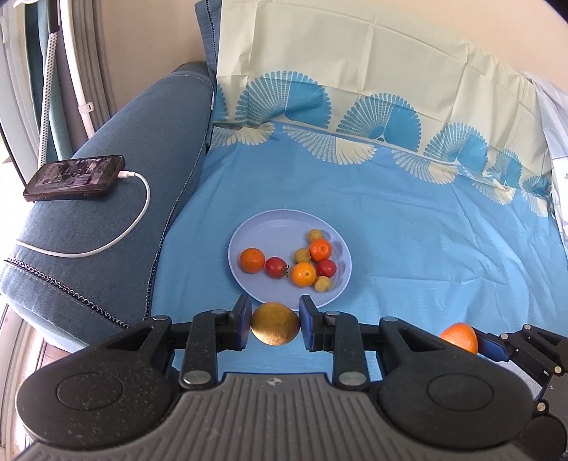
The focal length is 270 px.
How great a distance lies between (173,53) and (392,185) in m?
0.794

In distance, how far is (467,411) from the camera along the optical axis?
0.126 feet

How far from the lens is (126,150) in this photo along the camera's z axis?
0.325m

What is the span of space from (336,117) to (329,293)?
48.6 centimetres

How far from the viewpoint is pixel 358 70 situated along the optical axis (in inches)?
21.83

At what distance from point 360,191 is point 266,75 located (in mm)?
365

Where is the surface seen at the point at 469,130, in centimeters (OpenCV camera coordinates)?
(60.2, -33.5, 61.3)

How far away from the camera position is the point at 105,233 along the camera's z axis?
248mm

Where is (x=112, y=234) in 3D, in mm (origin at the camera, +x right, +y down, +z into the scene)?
(-183, -3, 253)

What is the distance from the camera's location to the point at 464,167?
669mm

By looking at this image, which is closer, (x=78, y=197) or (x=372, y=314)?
(x=78, y=197)

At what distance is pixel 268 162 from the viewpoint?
573 mm

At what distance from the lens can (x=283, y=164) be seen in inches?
22.61

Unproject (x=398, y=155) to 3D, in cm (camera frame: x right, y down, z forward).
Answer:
(33.4, -22.5, 64.7)

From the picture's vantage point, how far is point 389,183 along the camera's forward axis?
58.3 centimetres

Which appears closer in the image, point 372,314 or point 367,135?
point 372,314

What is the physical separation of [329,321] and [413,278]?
38.7 cm

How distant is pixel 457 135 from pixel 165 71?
97.8 centimetres

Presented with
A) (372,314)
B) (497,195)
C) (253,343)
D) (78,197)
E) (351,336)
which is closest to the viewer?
(351,336)

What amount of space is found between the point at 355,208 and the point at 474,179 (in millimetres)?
485

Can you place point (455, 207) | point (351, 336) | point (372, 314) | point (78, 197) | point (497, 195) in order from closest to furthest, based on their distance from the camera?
point (351, 336) → point (78, 197) → point (372, 314) → point (455, 207) → point (497, 195)

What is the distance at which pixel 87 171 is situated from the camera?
265 millimetres

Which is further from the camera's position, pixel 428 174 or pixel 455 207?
pixel 428 174
